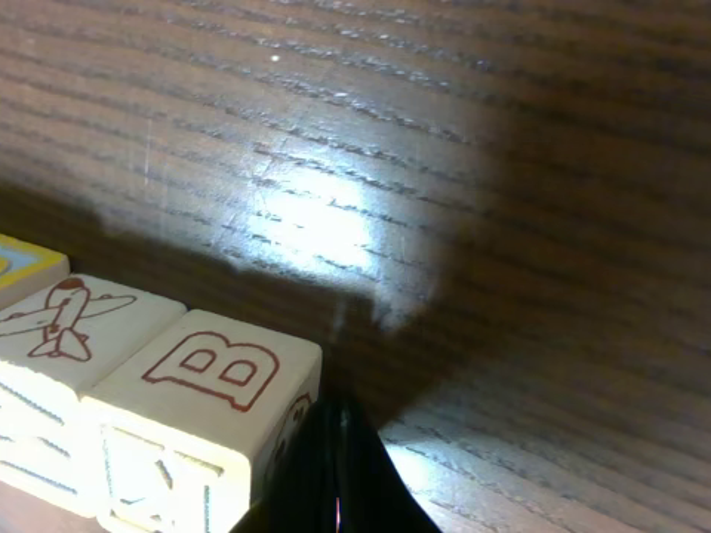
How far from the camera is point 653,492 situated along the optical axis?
0.084 m

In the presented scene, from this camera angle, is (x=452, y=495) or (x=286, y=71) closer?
(x=286, y=71)

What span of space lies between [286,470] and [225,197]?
0.047 metres

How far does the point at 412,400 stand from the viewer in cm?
9.1

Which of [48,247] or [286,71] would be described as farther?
[48,247]

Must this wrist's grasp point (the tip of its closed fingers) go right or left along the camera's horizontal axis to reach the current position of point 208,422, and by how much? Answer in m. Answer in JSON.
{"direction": "left", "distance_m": 0.017}

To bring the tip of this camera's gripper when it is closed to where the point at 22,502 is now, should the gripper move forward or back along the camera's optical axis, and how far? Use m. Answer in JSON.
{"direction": "forward", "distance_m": 0.053}

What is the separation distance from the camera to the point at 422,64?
6.9cm

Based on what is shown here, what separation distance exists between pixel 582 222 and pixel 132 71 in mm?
77

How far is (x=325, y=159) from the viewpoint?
7.8 centimetres

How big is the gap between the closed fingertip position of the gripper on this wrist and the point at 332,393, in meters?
0.009

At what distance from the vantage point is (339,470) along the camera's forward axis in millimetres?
69

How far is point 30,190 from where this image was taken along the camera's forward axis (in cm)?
9.7

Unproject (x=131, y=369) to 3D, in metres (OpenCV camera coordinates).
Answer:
(-0.038, 0.017, 0.079)

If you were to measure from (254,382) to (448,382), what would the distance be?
0.034 meters

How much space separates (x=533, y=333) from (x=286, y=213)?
4.6cm

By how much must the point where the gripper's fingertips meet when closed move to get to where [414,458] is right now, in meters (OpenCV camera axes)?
(0.017, 0.004, 0.001)

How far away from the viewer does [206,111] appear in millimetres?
80

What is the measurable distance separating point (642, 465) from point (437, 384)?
3.6 cm

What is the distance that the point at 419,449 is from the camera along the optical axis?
0.095 metres

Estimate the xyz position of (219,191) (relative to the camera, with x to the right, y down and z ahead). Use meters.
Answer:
(-0.024, -0.013, 0.085)

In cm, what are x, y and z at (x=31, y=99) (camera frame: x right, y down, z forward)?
(-6.3, -3.2, 8.9)

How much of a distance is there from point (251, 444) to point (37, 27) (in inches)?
3.24

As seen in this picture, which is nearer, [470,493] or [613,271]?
[613,271]

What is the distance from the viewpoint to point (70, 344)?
8.1 centimetres
